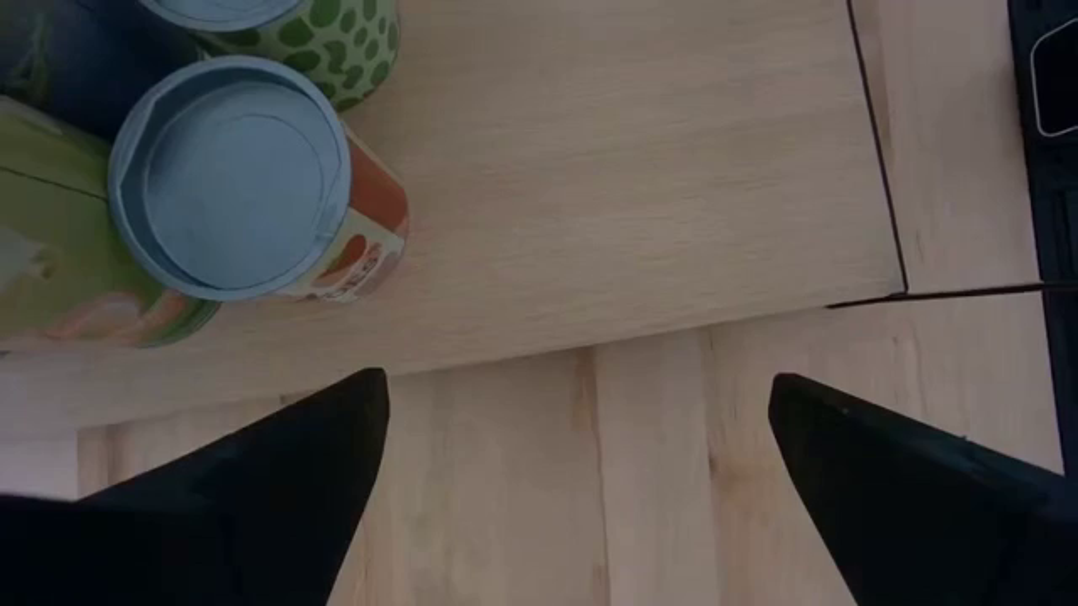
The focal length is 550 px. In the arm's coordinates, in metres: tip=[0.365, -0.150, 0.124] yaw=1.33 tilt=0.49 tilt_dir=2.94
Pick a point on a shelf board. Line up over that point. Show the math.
Shelf board: at (640, 187)
Spot straight below the gripper: (573, 393)
Gap right in the image ≈ 0.024 m
Gap up in the image ≈ 0.075 m
Image right, in the arm's axes = (cos(yaw), sin(yaw)) = (cos(1.33), sin(1.33)) = (0.238, 0.971)
Image up, in the arm's axes = (-sin(yaw), cos(yaw)) = (-0.971, 0.238)
Move = gap right × image right + gap up × image up = 0.024 × (0.238, 0.971) + 0.075 × (-0.971, 0.238) = (-0.067, 0.041) m
New position = tip + move = (0.365, -0.150) + (-0.067, 0.041) = (0.298, -0.109) m
Length of the move = √((-0.067)² + 0.041²) = 0.079 m
Already lined up (within 0.02 m)? 0.079 ≥ 0.02, so no
